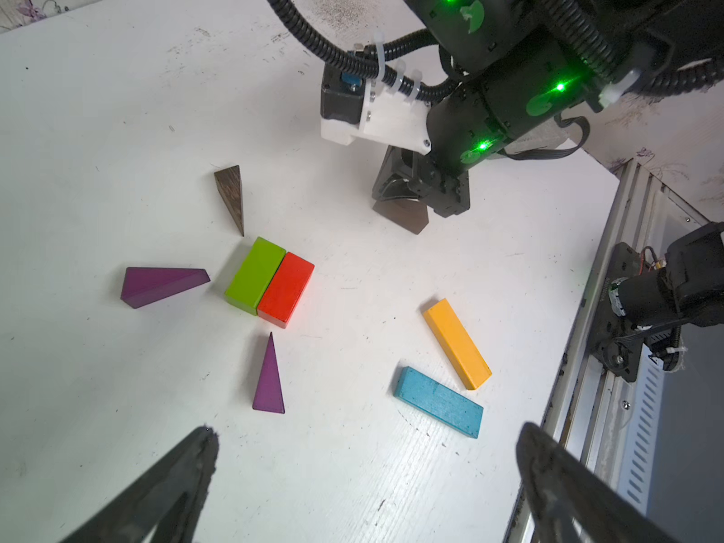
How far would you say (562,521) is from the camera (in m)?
0.079

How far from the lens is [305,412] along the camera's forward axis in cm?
27.8

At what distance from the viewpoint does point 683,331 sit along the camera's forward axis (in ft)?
1.448

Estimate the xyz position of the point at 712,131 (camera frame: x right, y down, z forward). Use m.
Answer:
(0.582, -0.217, 0.489)

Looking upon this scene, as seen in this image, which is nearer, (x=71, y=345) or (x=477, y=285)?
(x=71, y=345)

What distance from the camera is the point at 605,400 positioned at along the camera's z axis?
1.202 ft

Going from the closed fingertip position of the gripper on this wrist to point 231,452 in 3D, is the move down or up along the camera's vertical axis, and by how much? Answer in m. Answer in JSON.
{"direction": "down", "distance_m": 0.090}

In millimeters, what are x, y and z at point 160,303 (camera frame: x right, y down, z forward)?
(-181, 27, 278)

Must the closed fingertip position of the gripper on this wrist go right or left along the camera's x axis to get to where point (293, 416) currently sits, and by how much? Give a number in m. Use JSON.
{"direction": "left", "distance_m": 0.063}

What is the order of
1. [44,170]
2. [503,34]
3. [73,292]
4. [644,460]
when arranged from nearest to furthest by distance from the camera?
1. [503,34]
2. [73,292]
3. [44,170]
4. [644,460]

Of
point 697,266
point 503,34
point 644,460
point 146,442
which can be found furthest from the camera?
point 644,460

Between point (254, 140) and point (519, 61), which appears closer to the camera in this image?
point (519, 61)

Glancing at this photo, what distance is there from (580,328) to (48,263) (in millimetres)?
577

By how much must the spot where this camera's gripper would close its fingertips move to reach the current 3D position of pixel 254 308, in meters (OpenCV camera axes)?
(-0.096, -0.019, 0.175)

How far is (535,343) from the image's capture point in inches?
14.59

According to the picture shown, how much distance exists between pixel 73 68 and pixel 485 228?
512 millimetres

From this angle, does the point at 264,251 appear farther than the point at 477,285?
No

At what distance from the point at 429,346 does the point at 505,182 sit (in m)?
0.277

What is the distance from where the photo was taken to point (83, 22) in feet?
1.176

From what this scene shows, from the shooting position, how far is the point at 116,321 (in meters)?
0.265

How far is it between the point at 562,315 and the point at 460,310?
15.3cm

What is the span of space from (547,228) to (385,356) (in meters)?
0.314

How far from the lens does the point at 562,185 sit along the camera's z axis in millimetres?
488

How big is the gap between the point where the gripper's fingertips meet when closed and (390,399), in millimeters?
219

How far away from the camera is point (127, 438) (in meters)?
0.241

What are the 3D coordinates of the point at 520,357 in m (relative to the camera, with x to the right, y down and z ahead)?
(0.188, 0.095, 0.357)

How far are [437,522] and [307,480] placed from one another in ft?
0.408
